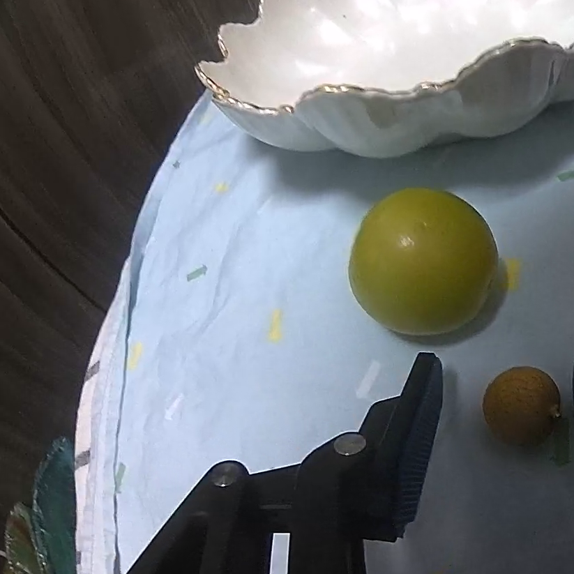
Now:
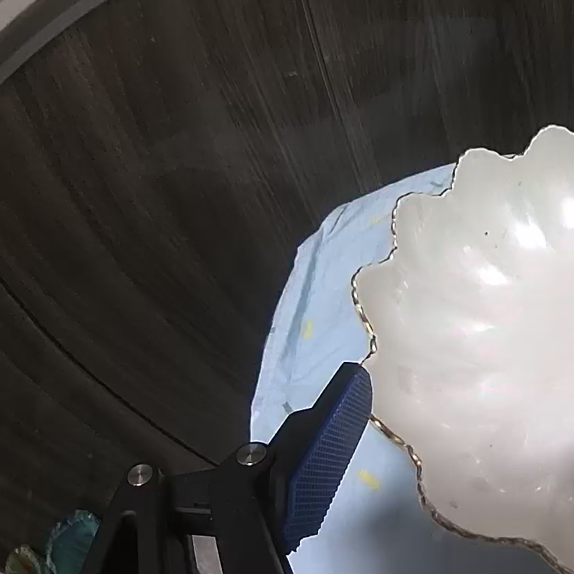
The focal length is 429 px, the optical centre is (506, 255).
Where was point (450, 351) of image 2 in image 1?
[299, 81]
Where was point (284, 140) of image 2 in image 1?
[202, 14]
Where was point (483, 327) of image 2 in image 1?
[332, 68]
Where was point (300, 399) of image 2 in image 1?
[186, 157]
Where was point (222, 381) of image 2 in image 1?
hidden
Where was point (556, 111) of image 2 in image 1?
out of view
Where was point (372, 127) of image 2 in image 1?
out of view
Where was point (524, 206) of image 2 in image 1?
out of view
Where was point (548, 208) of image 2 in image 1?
out of view
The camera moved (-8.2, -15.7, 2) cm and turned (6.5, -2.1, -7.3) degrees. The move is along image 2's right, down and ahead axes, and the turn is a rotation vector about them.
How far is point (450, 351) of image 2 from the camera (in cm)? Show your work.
Same point in image 1: (299, 81)
Lens distortion: too large to triangulate
Depth: about 23.8 cm
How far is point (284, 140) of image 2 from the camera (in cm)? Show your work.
Same point in image 1: (202, 14)
Lens distortion: too large to triangulate
Depth: about 34.0 cm
